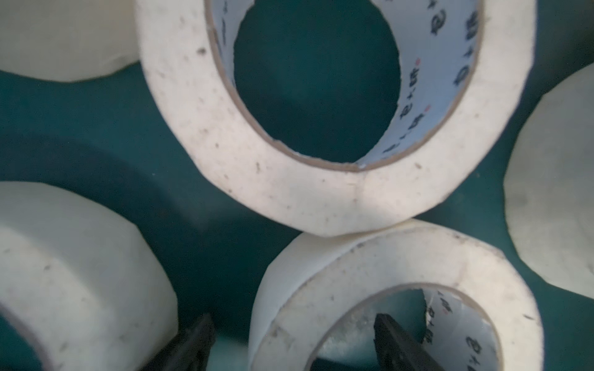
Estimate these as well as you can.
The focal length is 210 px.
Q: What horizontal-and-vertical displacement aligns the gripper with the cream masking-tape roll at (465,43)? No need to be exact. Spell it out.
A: five centimetres right, ten centimetres up
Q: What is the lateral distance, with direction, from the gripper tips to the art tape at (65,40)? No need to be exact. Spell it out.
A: eight centimetres left
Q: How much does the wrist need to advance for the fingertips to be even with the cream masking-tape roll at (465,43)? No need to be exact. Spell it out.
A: two centimetres
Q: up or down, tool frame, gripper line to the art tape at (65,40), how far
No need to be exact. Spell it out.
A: ten centimetres up
